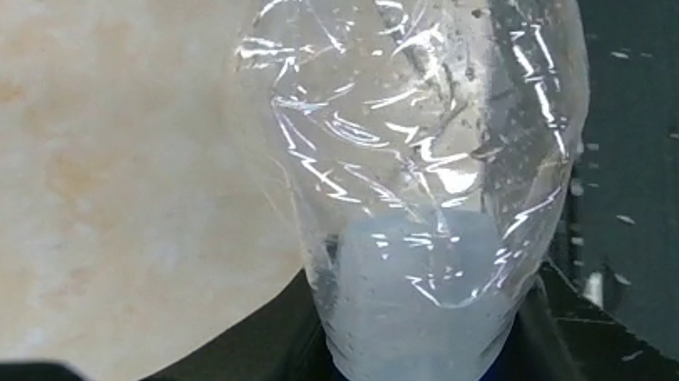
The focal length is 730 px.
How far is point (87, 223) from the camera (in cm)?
30.0
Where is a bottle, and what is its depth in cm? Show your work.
Position in the image: (410, 57)
Endpoints: (273, 158), (572, 158)
Span in the image = 572 − 273 = 299 px
Physical span ≈ 3.9 cm
Distance from the camera = focal length × physical span ÷ span in the image = 730 × 3.9 ÷ 299 = 9.5 cm
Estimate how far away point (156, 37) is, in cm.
32.0
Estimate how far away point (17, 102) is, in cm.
30.7
